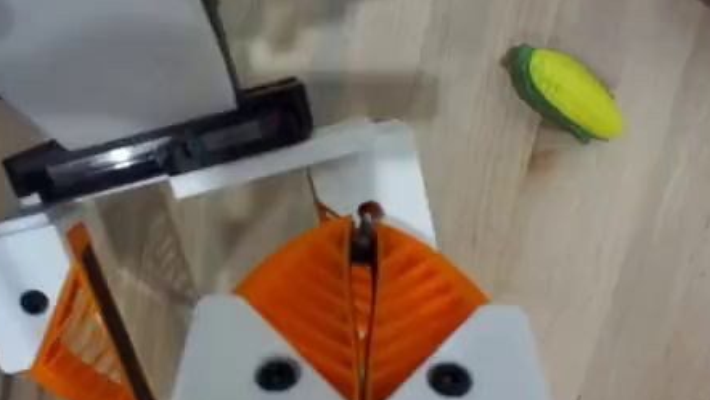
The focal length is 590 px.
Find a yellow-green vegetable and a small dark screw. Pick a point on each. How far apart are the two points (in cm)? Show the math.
Yellow-green vegetable: pixel (561, 90), depth: about 36.8 cm
Small dark screw: pixel (447, 376), depth: about 12.5 cm
Difference in the image plane: about 16.3 cm
Depth difference = 36.8 - 12.5 = 24.3 cm
Straight-line distance = sqrt(difference in the image plane^2 + depth difference^2) = sqrt(16.3^2 + 24.3^2) = 29.3 cm
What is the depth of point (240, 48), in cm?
37.2
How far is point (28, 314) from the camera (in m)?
0.219
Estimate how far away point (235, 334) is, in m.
0.130
